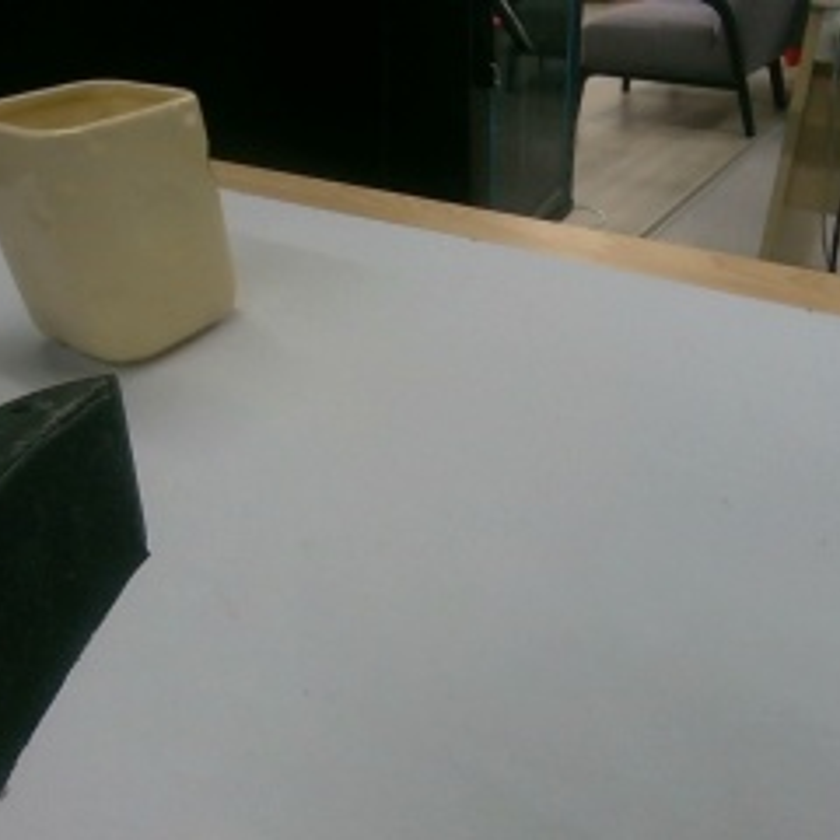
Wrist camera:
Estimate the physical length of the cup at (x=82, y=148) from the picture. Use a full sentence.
The longest side of the cup at (x=82, y=148) is approximately 13.8 centimeters.
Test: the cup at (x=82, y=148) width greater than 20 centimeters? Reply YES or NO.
NO
